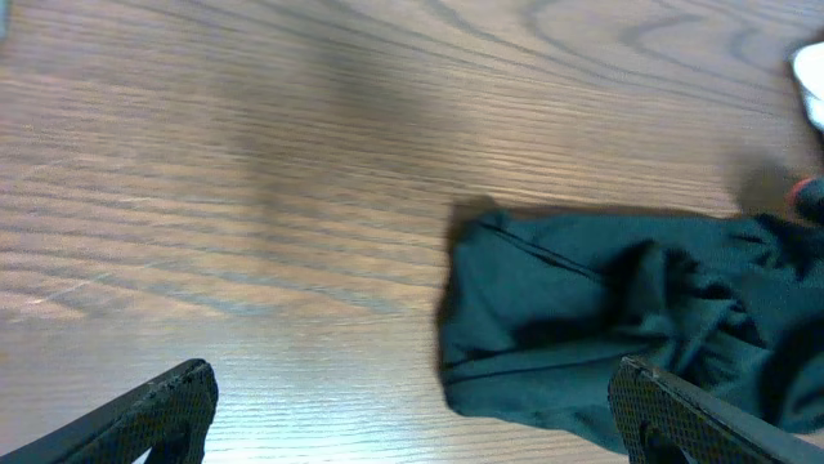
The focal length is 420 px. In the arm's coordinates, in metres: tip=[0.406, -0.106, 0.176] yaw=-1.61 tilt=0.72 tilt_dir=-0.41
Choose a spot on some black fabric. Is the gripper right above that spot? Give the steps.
Black fabric: at (690, 291)
Going straight down, the gripper lands at: (326, 339)
Offset right in the picture ≈ 0.277 m
Offset up in the picture ≈ 0.036 m
Picture right, in the arm's axes = (cos(yaw), sin(yaw)) = (cos(-1.61), sin(-1.61)) = (-0.039, -0.999)
Picture up, in the arm's axes = (-sin(yaw), cos(yaw)) = (0.999, -0.039)
Move = offset right × picture right + offset up × picture up = 0.277 × (-0.039, -0.999) + 0.036 × (0.999, -0.039) = (0.025, -0.278) m
New position = tip + move = (0.406, -0.106) + (0.025, -0.278) = (0.431, -0.384) m
Distance to move = √(0.025² + (-0.278)²) = 0.279 m
Lined up (within 0.02 m)? 0.279 ≥ 0.02, so no
